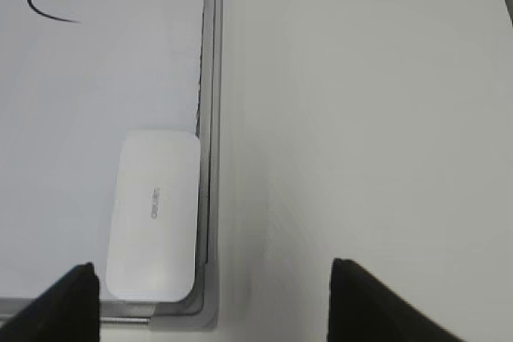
**Question:** If the gripper moves 20 in in the direction it points, is it still short of the white eraser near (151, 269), or not? Answer yes or no.
**Answer:** No.

**Question:** left or right to line up w/ the white eraser?
**Answer:** Left, that's it.

